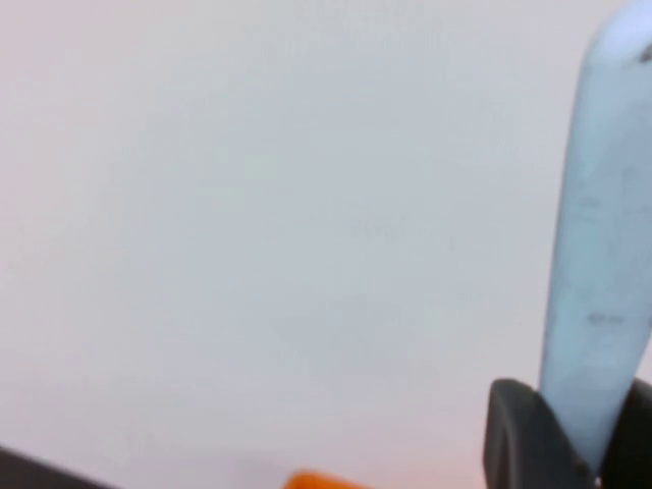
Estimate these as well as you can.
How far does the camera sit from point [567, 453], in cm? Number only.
8.9
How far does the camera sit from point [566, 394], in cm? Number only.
11.7
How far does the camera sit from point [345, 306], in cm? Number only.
38.0
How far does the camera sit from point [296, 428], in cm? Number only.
41.9
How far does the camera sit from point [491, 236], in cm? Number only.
34.2
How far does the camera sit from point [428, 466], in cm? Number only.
39.7
